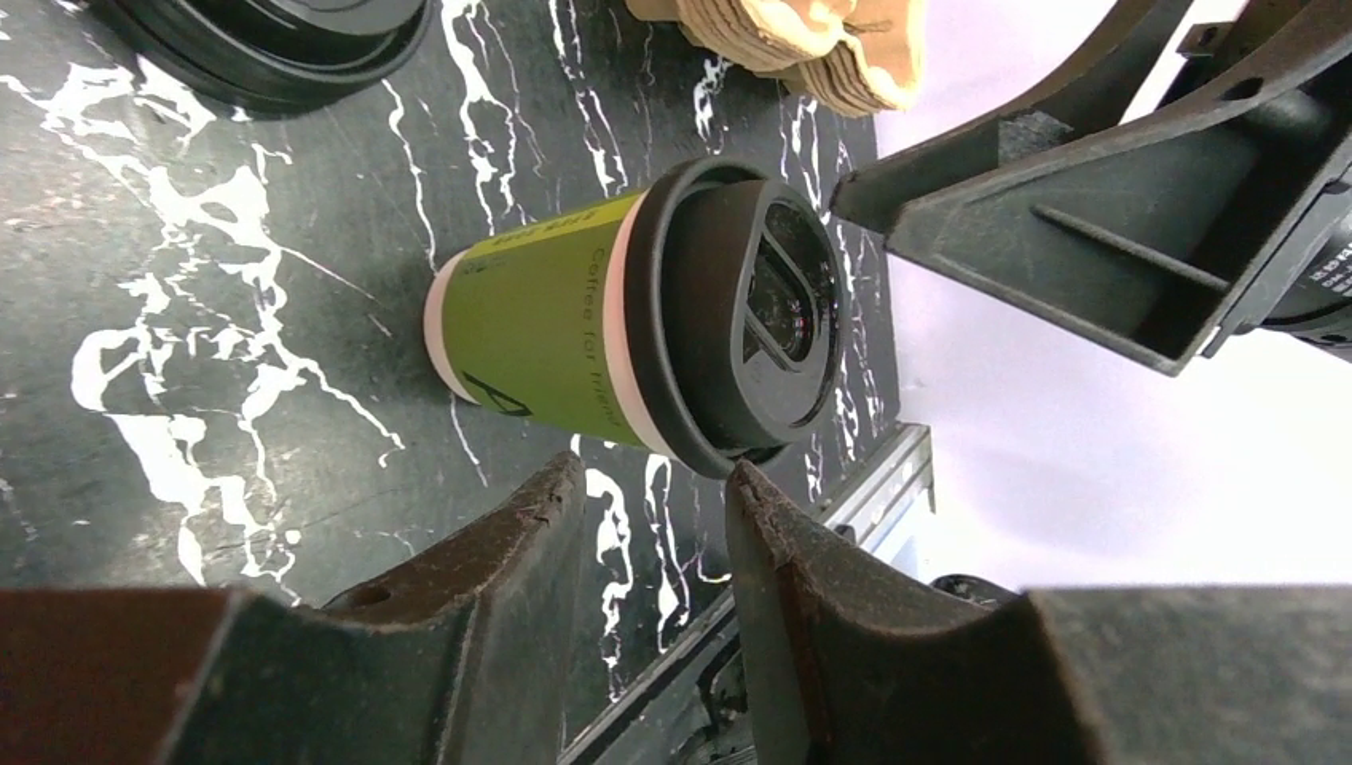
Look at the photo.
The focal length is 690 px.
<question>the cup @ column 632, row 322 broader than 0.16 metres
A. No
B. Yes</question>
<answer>A</answer>
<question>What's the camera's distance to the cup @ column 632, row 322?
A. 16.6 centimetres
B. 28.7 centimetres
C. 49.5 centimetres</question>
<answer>A</answer>
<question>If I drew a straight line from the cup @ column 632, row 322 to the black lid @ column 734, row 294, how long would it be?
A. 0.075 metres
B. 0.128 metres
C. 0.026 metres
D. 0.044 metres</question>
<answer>C</answer>
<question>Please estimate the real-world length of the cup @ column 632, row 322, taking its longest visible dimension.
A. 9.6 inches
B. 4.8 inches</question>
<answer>B</answer>
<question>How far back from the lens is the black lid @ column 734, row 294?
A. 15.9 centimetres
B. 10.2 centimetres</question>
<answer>A</answer>
